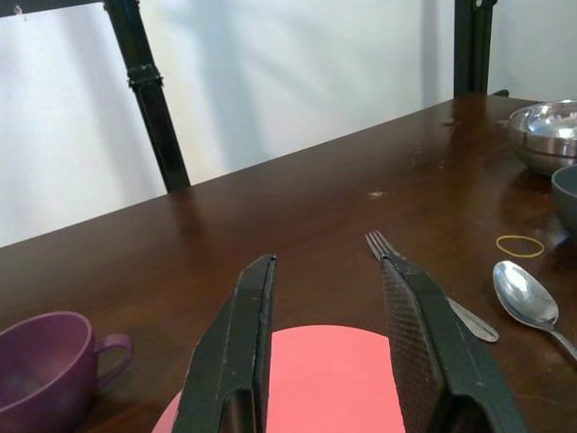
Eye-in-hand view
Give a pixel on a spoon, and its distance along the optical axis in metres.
(530, 302), 0.299 m
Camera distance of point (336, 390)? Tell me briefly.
In camera coordinates, point (336, 390) has a depth of 0.263 m.
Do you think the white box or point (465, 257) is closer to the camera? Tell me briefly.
I can't spot any white box.
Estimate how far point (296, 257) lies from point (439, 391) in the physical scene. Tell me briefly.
The distance of point (439, 391) from point (296, 257) is about 0.366 m.
